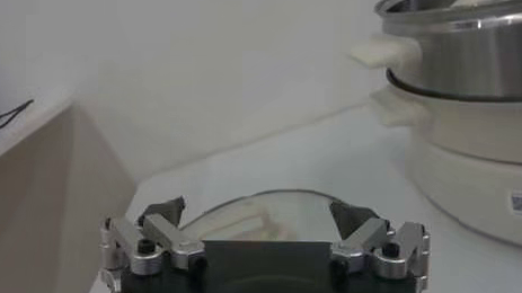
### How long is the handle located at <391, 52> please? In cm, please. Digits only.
6.4

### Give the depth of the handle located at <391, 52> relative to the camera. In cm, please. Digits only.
31.8

